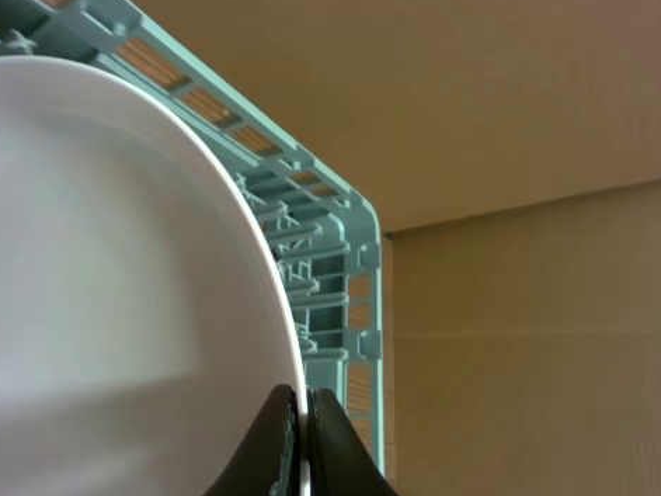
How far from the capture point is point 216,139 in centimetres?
35.4

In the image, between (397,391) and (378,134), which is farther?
(397,391)

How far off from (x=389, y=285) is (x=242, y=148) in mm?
436

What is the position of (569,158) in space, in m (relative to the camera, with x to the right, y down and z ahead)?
(0.282, -0.107, 0.557)

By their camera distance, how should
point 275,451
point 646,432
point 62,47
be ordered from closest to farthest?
point 275,451 → point 62,47 → point 646,432

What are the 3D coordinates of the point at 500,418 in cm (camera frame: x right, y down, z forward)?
(23.1, 23.3, 64.0)

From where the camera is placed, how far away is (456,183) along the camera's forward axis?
1.994 ft

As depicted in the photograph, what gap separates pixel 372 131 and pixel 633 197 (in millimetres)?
386

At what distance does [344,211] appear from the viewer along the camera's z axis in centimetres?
48.9

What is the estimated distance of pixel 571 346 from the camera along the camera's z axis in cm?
62.3

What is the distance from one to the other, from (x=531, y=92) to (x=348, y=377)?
1.097 ft

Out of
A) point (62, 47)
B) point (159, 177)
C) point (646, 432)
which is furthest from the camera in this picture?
point (646, 432)

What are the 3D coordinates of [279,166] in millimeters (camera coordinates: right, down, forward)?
(-45, -72, 400)

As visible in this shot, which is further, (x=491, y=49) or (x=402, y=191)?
(x=402, y=191)

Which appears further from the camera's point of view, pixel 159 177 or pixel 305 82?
pixel 305 82

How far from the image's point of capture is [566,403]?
1.996ft

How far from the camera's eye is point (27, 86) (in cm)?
12.0

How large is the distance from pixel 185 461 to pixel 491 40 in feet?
1.309

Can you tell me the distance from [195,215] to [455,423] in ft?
2.079

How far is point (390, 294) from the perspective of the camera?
0.752 meters

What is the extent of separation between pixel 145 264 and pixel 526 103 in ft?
1.458

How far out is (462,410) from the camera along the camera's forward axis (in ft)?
2.181

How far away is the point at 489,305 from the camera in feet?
2.251
